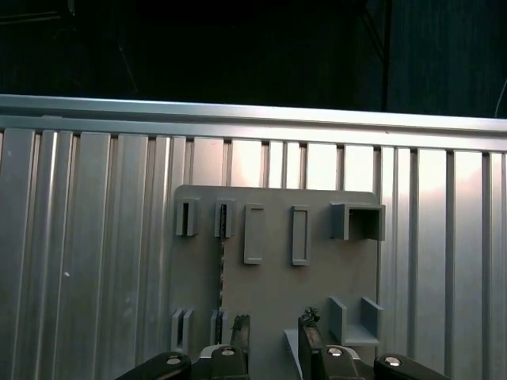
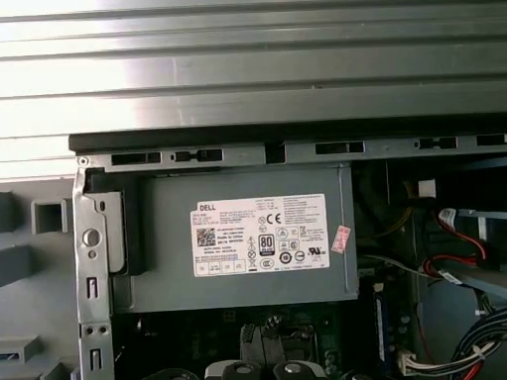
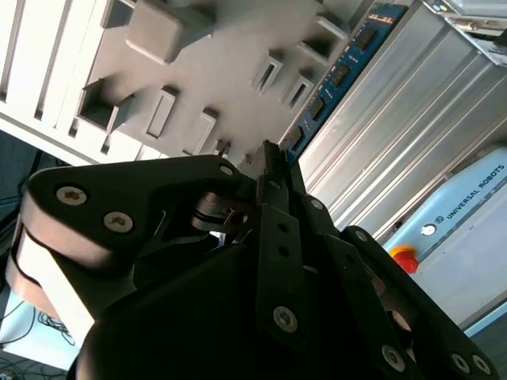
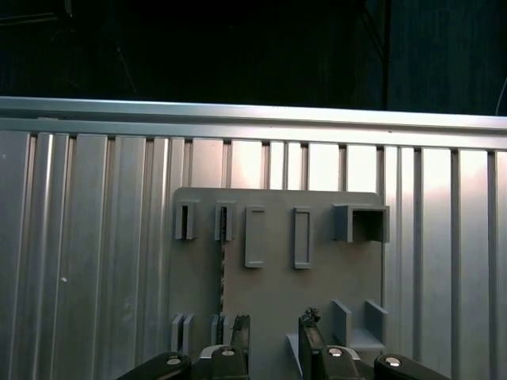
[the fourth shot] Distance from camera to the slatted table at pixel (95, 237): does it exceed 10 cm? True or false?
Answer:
true
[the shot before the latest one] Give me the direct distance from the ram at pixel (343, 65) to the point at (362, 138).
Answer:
23.0 cm
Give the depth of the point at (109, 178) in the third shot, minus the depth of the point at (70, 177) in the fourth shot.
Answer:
-23.1 cm
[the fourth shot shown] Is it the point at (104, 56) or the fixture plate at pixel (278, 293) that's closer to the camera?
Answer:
the fixture plate at pixel (278, 293)
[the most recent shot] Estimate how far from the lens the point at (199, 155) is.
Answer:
32.0 cm
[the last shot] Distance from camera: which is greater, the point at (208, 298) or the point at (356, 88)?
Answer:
the point at (356, 88)
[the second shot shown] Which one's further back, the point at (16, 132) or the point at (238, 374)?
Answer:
the point at (16, 132)
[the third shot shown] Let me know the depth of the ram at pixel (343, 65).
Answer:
14.2 cm
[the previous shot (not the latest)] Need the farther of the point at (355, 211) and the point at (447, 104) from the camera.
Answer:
the point at (355, 211)
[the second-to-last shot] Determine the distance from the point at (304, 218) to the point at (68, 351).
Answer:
210.3 cm
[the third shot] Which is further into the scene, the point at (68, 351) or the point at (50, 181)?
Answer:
the point at (68, 351)
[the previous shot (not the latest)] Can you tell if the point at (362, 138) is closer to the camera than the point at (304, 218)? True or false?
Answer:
false
